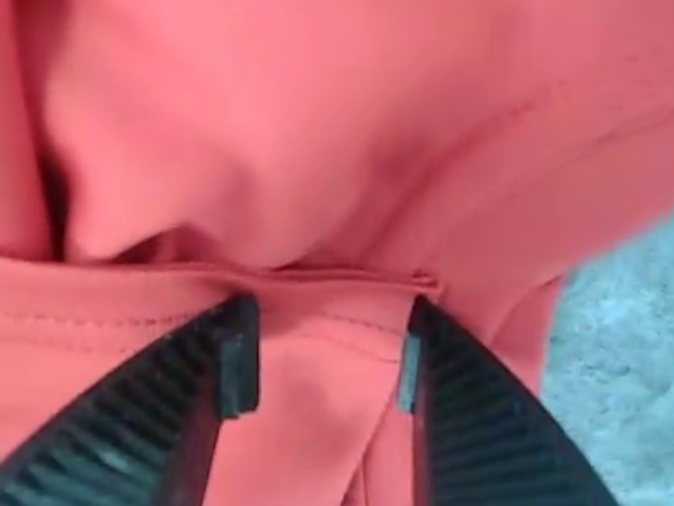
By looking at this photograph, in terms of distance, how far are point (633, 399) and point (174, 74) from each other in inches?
4.23

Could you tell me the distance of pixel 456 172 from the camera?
11.4 cm

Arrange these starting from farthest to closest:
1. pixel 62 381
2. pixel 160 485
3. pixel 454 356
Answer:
pixel 62 381
pixel 454 356
pixel 160 485

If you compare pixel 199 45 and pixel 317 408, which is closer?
pixel 199 45

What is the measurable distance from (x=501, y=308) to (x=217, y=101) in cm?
5.6

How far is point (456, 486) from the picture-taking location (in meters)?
0.09

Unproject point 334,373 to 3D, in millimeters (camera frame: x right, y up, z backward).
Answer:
(0, -21, -136)

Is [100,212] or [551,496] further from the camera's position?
[100,212]

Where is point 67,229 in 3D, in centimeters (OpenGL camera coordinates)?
(-4.4, 0.4, -12.2)

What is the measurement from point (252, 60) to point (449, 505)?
0.06 meters

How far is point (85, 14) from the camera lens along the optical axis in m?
0.10

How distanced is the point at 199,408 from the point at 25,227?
0.04 metres

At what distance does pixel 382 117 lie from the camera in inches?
4.31

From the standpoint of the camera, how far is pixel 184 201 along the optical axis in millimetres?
115

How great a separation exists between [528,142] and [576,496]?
48mm

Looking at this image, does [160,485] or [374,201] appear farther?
[374,201]

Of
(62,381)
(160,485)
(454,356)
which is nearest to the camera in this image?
(160,485)

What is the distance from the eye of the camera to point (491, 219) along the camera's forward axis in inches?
4.53

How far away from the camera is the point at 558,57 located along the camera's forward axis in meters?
0.11

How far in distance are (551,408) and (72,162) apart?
102 millimetres

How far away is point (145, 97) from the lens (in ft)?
0.36

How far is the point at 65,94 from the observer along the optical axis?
11.1cm

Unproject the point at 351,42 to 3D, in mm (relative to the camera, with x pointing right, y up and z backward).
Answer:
(2, 29, -103)
